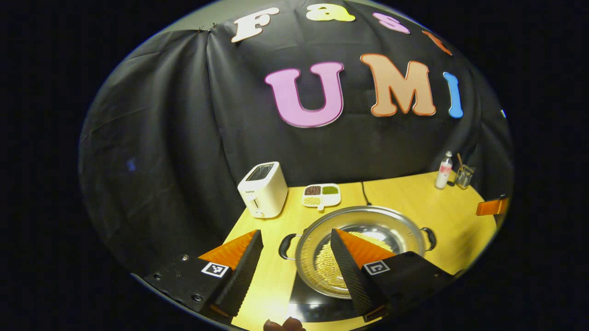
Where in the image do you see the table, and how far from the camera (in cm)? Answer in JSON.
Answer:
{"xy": [414, 197], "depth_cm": 43.9}

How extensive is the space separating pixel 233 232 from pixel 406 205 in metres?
0.644

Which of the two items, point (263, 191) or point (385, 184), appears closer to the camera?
point (263, 191)

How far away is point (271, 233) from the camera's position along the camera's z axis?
434mm

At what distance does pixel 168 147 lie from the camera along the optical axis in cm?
41.9

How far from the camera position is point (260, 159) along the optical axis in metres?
0.678

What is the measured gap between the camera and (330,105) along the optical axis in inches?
19.55

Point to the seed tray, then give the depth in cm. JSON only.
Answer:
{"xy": [321, 195], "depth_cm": 58.7}

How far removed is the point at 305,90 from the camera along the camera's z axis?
48.8 cm

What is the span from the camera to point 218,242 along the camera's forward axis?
23.10 inches

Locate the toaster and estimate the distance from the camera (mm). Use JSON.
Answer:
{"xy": [263, 189], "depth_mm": 449}

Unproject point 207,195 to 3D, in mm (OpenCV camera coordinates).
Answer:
(-396, 141, 579)

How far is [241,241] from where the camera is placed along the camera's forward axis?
10.9cm

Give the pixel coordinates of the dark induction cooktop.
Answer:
(318, 305)

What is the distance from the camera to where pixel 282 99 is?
51.9 centimetres

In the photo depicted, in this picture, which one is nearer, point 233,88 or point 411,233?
point 411,233

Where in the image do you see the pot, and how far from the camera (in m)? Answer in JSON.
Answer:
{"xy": [368, 230], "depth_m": 0.311}

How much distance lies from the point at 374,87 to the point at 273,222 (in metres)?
0.685

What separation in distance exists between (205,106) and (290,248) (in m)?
0.742

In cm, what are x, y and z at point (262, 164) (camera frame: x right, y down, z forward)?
(-14.3, -1.8, 64.3)

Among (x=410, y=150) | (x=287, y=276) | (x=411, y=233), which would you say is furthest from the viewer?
(x=410, y=150)

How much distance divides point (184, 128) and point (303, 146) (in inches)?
20.76
